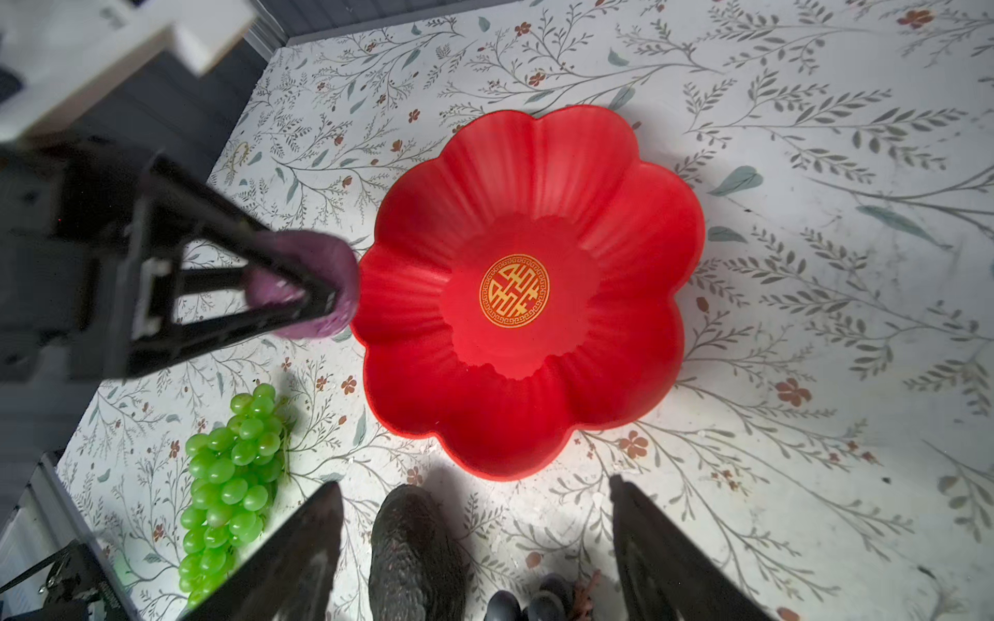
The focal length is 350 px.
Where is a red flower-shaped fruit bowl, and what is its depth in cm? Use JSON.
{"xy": [529, 260], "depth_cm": 28.6}
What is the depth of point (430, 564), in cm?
20.7
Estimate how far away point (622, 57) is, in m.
0.312
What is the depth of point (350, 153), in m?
0.435
